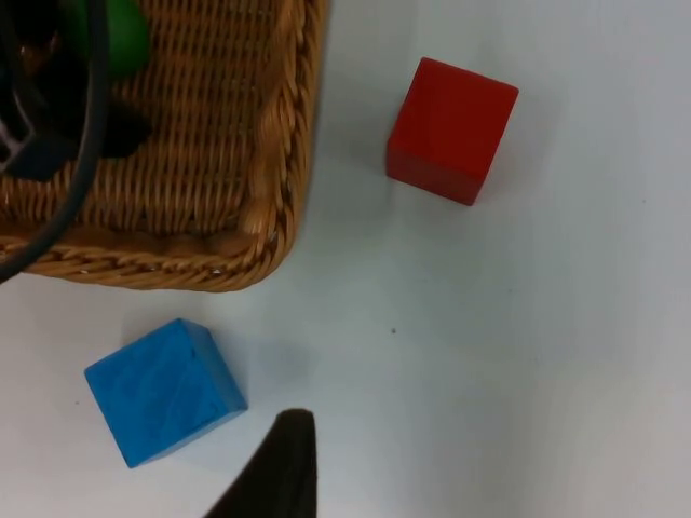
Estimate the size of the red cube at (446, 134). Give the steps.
Physical size ~ 6.2 cm
Edges: (426, 189), (470, 72)
Size in pixels = sqrt((470 - 426)**2 + (189 - 72)**2) = 125 px
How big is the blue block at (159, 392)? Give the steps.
Physical size ~ 6.1 cm
Edges: (106, 420), (222, 360)
Size in pixels = sqrt((222 - 106)**2 + (420 - 360)**2) = 131 px
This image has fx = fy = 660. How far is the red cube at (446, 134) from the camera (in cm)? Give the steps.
Depth = focal length * physical size / size in pixels = 660 * 6.2 / 125 = 32.7 cm
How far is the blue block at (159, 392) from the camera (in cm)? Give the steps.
Depth = focal length * physical size / size in pixels = 660 * 6.1 / 131 = 30.7 cm
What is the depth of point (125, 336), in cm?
34.7
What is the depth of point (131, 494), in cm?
33.3
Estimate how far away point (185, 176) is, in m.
0.34
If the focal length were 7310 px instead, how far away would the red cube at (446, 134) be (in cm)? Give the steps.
Depth = focal length * physical size / size in pixels = 7310 * 6.2 / 125 = 362.6 cm
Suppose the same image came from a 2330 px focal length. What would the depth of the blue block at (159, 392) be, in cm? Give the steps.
Depth = focal length * physical size / size in pixels = 2330 * 6.1 / 131 = 108.5 cm
